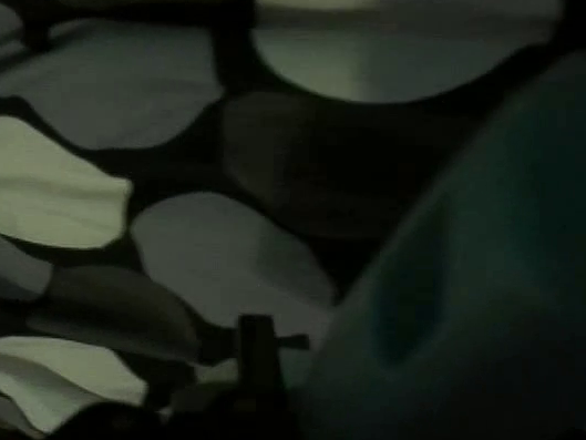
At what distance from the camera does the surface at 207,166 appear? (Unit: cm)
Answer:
Around 30.5 centimetres.
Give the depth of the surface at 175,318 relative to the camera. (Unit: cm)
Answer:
Around 39.8 centimetres.
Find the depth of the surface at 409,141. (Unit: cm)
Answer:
Around 27.8 centimetres.
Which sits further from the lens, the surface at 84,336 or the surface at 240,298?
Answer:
The surface at 84,336.
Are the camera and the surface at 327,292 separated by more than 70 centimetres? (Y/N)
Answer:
N.
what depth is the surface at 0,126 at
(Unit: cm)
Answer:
Around 32.1 centimetres.
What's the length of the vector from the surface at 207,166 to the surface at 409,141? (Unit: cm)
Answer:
Around 7.4 centimetres.
